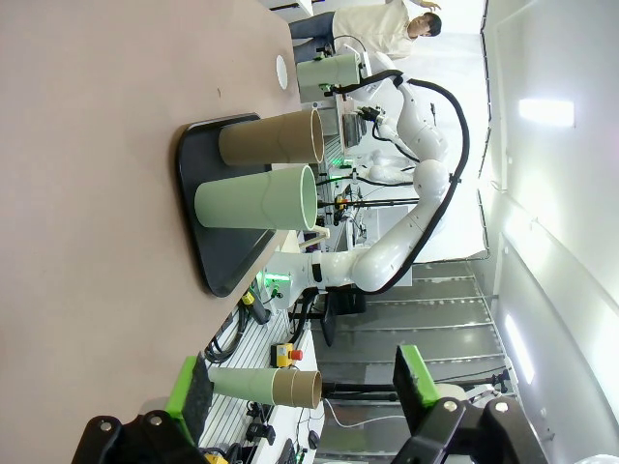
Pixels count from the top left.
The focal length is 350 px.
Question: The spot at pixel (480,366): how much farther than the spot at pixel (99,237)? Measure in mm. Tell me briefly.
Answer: 3043 mm farther.

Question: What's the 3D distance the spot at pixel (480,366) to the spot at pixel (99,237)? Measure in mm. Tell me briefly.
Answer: 3965 mm or so.

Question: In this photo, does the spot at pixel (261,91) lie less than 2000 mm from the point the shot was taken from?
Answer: Yes.

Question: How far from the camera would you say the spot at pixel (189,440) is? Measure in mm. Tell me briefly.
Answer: Looks like 86 mm.

